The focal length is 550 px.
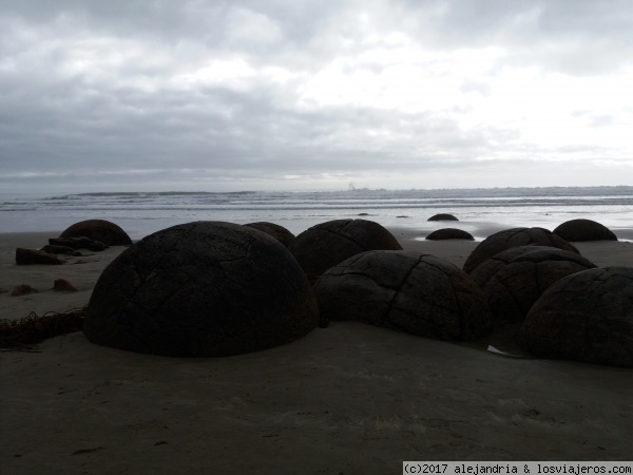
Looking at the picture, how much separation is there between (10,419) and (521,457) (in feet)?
9.13

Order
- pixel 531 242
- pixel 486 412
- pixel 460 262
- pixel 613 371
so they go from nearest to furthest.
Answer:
1. pixel 486 412
2. pixel 613 371
3. pixel 531 242
4. pixel 460 262

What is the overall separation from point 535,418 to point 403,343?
151 centimetres

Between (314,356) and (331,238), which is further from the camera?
(331,238)

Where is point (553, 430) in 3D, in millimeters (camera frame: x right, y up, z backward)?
(1312, -1067, -3074)

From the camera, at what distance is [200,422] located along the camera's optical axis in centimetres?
311

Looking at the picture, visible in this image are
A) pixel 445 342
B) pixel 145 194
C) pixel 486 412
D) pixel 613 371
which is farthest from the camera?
pixel 145 194

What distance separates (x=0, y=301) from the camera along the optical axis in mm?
6734

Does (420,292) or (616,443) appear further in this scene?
(420,292)

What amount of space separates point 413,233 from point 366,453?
15.5 metres

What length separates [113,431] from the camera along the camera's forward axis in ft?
9.83

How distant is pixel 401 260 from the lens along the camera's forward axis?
530 cm

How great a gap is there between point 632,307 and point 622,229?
16166mm

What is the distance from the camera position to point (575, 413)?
10.9 ft

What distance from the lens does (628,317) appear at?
4.16 meters

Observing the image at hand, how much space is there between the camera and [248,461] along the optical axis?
270cm

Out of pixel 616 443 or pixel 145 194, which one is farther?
pixel 145 194

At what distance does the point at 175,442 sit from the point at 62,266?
8.22 meters

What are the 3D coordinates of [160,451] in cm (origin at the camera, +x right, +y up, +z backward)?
(-78, -107, -278)

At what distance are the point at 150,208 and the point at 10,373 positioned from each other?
35.2 m

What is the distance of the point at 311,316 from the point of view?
488cm

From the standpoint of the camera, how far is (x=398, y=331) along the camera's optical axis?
192 inches

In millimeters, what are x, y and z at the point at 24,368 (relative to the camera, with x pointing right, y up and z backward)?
(-2123, -956, -4039)
